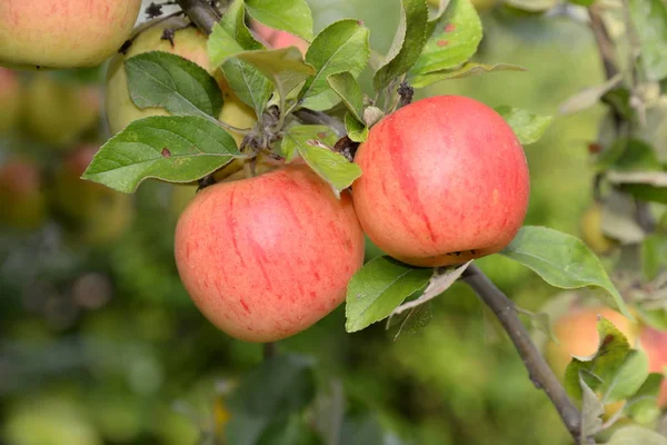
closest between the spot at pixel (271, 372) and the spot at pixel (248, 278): The spot at pixel (248, 278).
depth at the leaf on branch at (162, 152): 458 mm.
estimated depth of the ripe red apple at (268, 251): 464 mm.
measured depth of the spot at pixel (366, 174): 457 mm.
